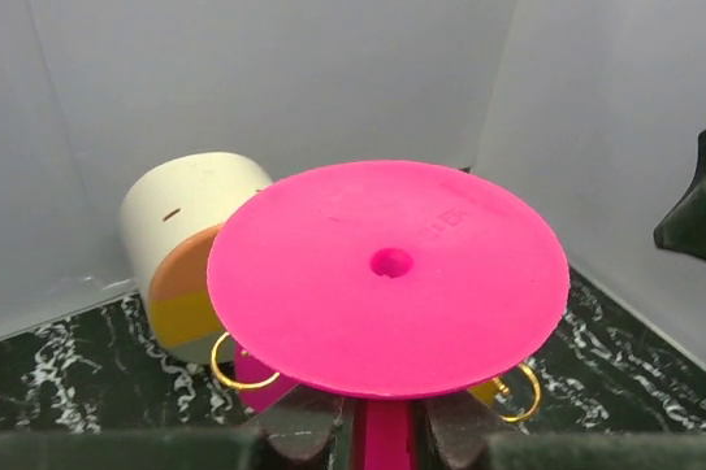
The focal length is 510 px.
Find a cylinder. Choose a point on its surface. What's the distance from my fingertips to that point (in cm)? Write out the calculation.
Where the fingertips would meet: at (388, 336), depth ≈ 14.9 cm
Cylinder: at (177, 207), depth ≈ 59.5 cm
Ahead = object depth - fingertip depth = 59.5 - 14.9 = 44.6 cm
Right of the fingertips ≈ -25.3 cm
Down from the fingertips ≈ -9.5 cm
Distance = √(ahead² + right² + down²) = √(44.6² + (-25.3)² + (-9.5)²) = 52.1 cm
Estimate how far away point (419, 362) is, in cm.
9.0
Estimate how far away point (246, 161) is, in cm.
70.6
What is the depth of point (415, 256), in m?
0.109
